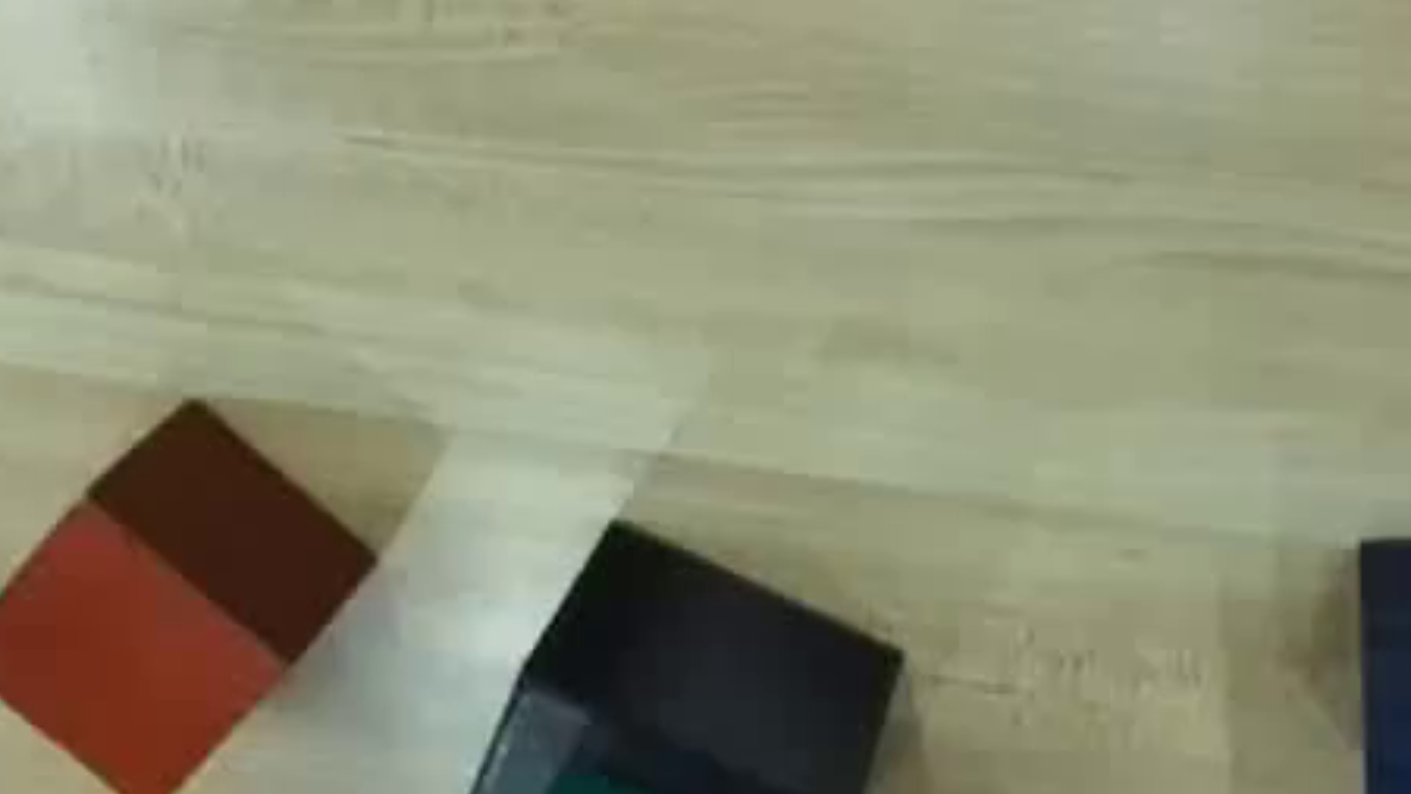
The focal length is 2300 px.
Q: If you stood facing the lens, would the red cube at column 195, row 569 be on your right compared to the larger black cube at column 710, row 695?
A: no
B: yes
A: B
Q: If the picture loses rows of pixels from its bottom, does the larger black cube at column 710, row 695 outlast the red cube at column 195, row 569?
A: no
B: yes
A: A
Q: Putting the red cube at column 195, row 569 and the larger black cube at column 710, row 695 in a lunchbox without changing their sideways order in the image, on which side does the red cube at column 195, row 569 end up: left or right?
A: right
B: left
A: B
